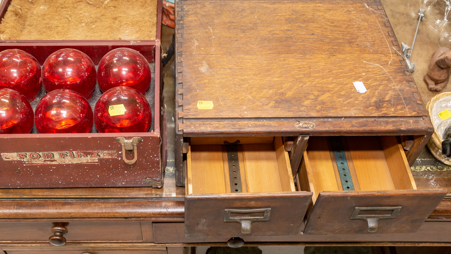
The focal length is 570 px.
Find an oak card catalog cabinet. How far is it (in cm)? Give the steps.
Location: (296, 117)
Edges: (177, 9), (417, 228)
Size in pixels = √((417 − 177)² + (228 − 9)²) = 325 px
Physical size ≈ 53.6 cm
Depth = focal length × physical size / size in pixels = 570 × 53.6 / 325 = 94.0 cm
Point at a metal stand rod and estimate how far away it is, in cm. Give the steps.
Location: (417, 27)
Edges: (410, 56), (422, 9)
Size in pixels = √((422 − 410)² + (56 − 9)²) = 49 px
Physical size ≈ 10.5 cm
Depth = focal length × physical size / size in pixels = 570 × 10.5 / 49 = 122.1 cm
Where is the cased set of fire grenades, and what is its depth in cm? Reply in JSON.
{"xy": [64, 93], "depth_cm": 91.1}
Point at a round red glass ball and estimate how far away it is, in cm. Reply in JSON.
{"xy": [2, 113], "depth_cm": 88.6}
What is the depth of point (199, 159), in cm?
102.1
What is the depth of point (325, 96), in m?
0.91
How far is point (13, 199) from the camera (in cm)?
95.4
